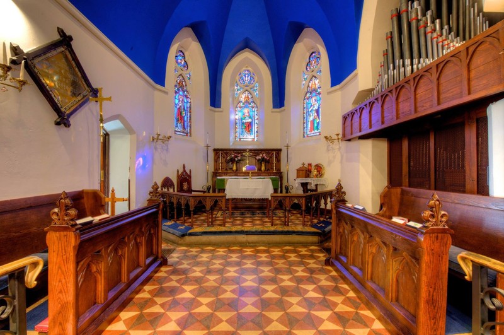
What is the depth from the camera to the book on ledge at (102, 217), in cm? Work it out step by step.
Opposite edges: (92, 221), (109, 215)
Physical span parallel to the image plane ≈ 21.8 cm
Apparent span = √((109 - 92)² + (221 - 215)²) = 18 px
Focal length ≈ 250 px
Distance = focal length · physical span / apparent span = 250 · 21.8 / 18 = 302.8 cm
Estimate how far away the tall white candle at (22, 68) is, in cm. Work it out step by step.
Opposite edges: (22, 60), (22, 79)
Physical span parallel to the image plane ≈ 23.0 cm
Apparent span = 79 - 60 = 19 px
Distance = focal length · physical span / apparent span = 250 · 23.0 / 19 = 302.6 cm
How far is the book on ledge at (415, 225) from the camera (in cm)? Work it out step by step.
Opposite edges: (407, 222), (422, 226)
Physical span parallel to the image plane ≈ 14.9 cm
Apparent span = √((422 - 407)² + (226 - 222)²) = 16 px
Distance = focal length · physical span / apparent span = 250 · 14.9 / 16 = 232.8 cm
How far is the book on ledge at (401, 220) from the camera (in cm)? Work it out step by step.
Opposite edges: (391, 217), (408, 222)
Physical span parallel to the image plane ≈ 19.0 cm
Apparent span = √((408 - 391)² + (222 - 217)²) = 18 px
Distance = focal length · physical span / apparent span = 250 · 19.0 / 18 = 263.9 cm
